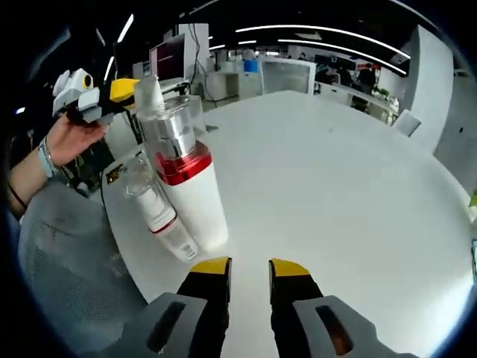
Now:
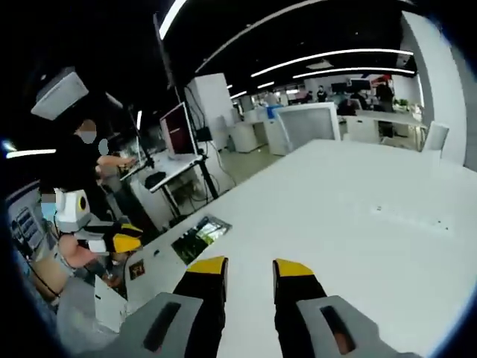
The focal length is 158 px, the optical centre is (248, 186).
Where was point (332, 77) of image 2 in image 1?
[319, 49]
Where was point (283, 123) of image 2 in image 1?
[262, 72]
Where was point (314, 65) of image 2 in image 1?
[305, 34]
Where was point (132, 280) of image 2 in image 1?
[108, 184]
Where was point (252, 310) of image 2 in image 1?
[245, 178]
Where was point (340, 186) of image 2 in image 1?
[310, 118]
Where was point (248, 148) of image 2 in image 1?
[217, 97]
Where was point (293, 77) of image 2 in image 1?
[278, 40]
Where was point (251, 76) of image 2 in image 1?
[235, 31]
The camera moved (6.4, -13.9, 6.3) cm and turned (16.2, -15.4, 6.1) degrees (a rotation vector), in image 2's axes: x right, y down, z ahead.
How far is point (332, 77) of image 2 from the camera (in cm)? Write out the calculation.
Match in image 1: (319, 49)
Lens distortion: too large to triangulate
Estimated depth ≈ 361.1 cm
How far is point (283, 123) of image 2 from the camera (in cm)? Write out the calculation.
Match in image 1: (262, 72)
Lens distortion: too large to triangulate
Estimated depth ≈ 107.8 cm
